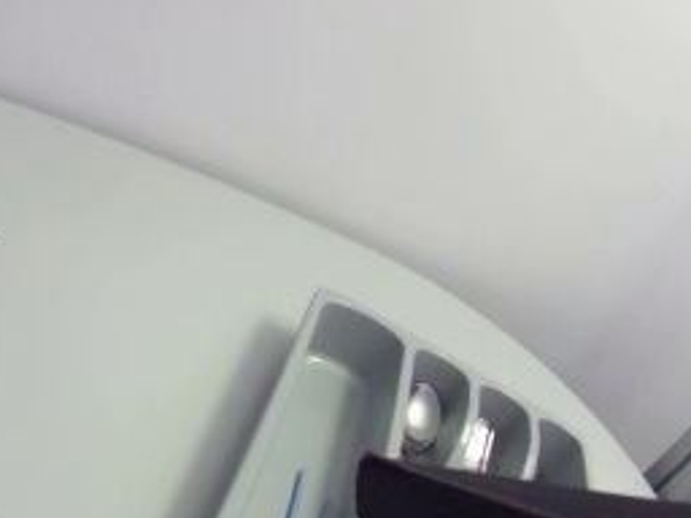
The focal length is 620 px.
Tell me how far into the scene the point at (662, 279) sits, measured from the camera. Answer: 30.8 inches
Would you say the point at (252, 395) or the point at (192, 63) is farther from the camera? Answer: the point at (192, 63)
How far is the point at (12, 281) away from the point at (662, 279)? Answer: 31.2 inches
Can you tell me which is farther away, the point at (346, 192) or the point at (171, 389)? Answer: the point at (346, 192)
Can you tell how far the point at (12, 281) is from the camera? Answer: 16.3 inches
